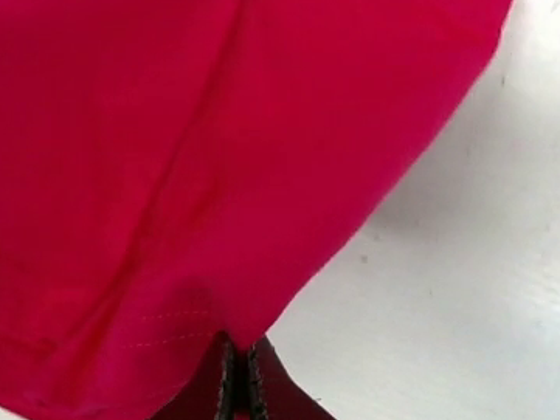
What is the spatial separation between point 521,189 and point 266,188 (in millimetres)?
105

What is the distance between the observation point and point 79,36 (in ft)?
0.804

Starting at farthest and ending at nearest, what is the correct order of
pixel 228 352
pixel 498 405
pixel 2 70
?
pixel 498 405, pixel 2 70, pixel 228 352

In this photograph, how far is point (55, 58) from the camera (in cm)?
24.4

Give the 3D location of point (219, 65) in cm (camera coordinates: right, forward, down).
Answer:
(-2.5, 25.0, -5.7)

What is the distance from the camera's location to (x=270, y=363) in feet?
0.404

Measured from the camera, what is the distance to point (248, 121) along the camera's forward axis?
9.83 inches

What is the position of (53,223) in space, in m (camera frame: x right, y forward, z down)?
(-0.092, 0.244, 0.006)

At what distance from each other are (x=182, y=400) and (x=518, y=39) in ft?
0.677

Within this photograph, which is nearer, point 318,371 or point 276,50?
point 276,50

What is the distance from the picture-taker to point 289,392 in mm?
104

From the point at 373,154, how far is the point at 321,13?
0.058m

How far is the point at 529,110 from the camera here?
0.818 feet

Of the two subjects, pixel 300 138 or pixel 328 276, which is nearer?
pixel 300 138

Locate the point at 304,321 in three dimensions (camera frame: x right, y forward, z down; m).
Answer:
(0.012, 0.289, 0.053)

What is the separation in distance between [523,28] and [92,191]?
18.0 cm

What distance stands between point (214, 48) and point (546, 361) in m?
0.195

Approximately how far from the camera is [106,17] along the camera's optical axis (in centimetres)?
24.4

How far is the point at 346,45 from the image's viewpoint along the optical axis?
243 mm

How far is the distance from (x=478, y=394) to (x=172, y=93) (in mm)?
190

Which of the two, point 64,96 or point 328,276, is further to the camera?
point 328,276

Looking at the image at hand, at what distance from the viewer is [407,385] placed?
0.284 meters

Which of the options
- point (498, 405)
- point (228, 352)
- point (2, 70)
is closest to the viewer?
point (228, 352)
